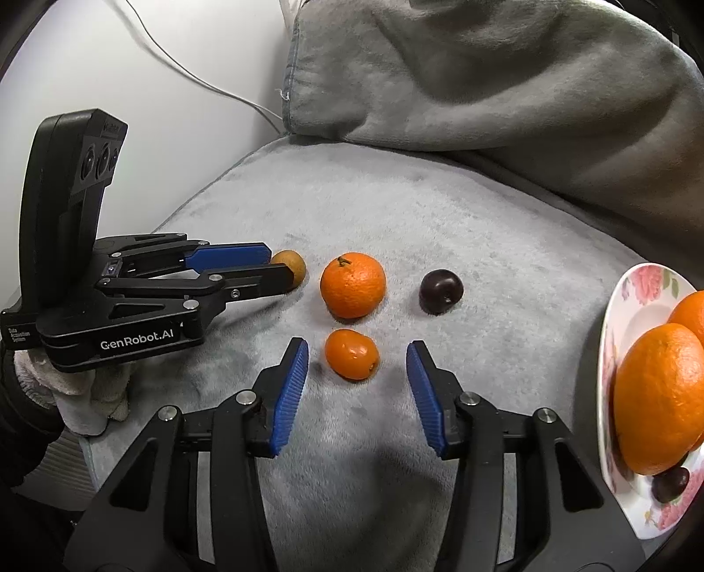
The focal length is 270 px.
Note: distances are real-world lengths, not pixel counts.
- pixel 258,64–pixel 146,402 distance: 39.3 centimetres
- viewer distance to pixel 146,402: 12.9 centimetres
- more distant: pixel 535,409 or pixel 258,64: pixel 258,64
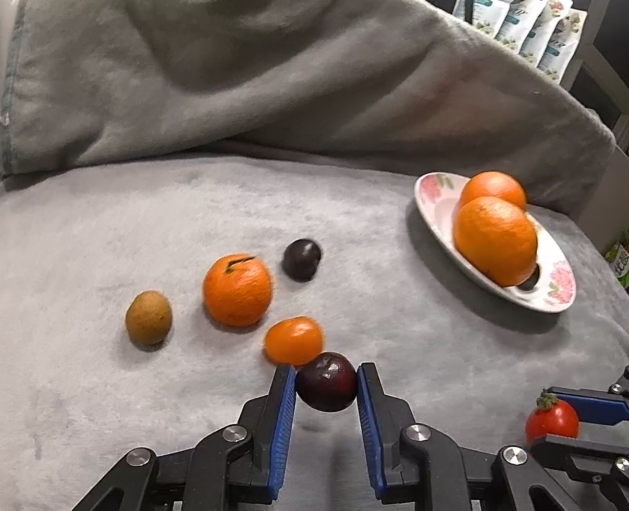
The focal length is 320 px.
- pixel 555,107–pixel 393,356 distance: 40.3 centimetres
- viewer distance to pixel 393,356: 16.7 centimetres
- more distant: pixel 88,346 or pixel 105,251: pixel 105,251
